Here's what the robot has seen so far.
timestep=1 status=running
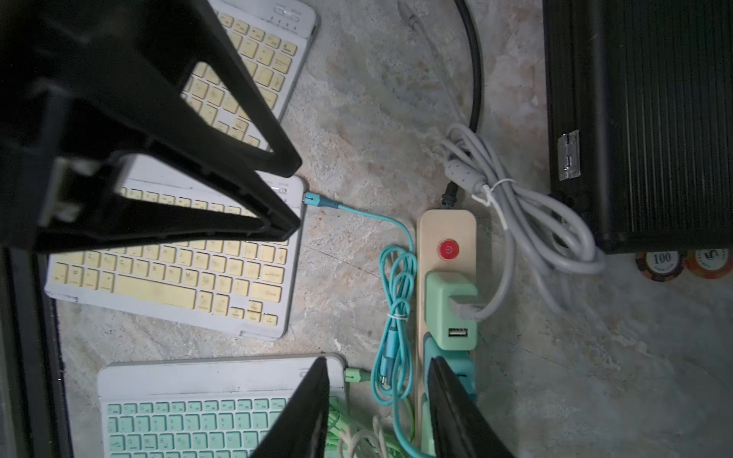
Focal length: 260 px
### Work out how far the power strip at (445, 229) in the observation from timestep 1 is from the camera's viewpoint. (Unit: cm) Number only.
21.3

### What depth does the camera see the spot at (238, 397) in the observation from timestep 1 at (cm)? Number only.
24.8

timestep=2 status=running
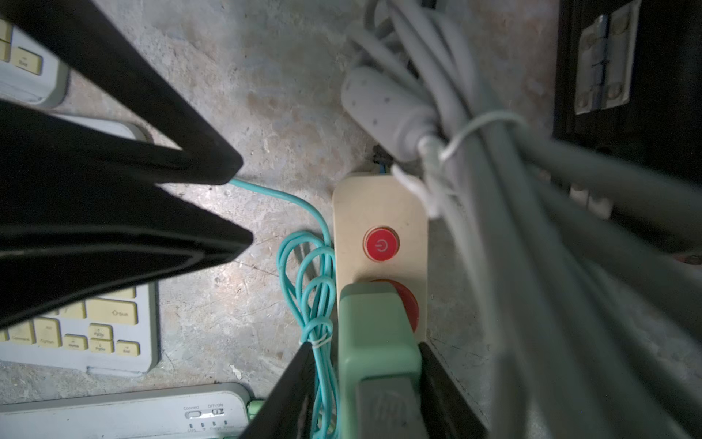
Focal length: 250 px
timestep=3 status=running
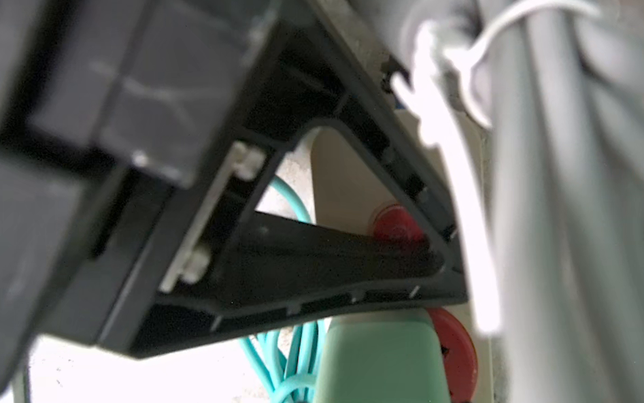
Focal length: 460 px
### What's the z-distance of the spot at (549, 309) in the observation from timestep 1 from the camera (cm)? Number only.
23.7

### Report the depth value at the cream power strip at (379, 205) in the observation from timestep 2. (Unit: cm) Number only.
11.9

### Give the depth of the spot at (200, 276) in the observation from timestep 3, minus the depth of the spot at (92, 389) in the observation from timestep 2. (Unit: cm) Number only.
-8.3

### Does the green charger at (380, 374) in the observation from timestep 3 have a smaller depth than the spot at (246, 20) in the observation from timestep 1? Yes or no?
Yes

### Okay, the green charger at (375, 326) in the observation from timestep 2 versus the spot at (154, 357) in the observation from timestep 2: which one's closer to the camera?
green charger at (375, 326) in the observation from timestep 2

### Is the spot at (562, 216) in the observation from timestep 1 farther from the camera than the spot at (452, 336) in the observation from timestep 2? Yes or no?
No

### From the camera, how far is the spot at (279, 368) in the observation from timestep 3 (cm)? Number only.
14.7

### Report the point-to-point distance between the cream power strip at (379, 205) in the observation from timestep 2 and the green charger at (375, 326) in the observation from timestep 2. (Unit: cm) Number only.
5.3

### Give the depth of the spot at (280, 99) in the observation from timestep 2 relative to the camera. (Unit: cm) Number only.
13.8

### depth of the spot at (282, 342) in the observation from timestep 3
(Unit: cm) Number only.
14.9

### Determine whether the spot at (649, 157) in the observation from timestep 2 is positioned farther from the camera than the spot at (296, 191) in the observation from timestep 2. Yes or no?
No

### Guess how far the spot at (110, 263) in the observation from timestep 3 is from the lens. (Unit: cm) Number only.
7.3

